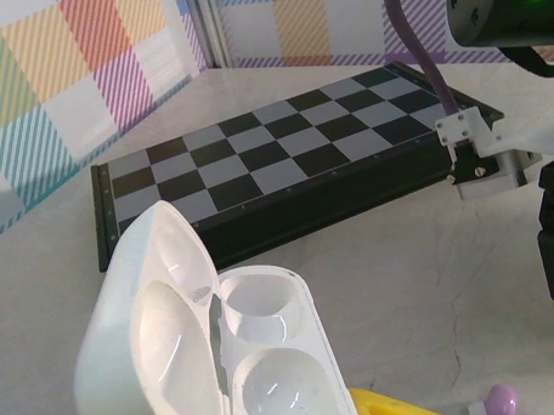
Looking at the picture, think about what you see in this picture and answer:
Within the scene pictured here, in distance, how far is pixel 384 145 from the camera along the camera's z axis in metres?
0.413

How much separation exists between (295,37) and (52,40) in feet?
1.205

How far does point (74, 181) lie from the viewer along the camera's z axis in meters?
0.575

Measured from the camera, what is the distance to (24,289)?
42.2 centimetres

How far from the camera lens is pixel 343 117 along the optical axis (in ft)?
1.545

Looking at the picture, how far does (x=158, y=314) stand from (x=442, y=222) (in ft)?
1.141

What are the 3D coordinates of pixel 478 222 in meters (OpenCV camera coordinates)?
(0.158, 0.012, 0.372)

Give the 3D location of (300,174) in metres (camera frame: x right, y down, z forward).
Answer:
(0.020, -0.027, 0.402)

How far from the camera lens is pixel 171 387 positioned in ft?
0.197

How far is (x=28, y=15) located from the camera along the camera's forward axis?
55.8 centimetres

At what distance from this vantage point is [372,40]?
28.77 inches

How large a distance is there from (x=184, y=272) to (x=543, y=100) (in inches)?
20.53

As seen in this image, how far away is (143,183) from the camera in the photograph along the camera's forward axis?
44.6 cm

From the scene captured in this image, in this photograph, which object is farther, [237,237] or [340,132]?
[340,132]

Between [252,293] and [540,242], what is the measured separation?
0.198 meters

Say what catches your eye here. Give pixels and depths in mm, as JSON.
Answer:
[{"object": "white charging case", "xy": [266, 381], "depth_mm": 76}, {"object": "folded chessboard", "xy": [266, 175], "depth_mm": 413}]

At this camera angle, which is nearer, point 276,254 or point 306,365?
point 306,365
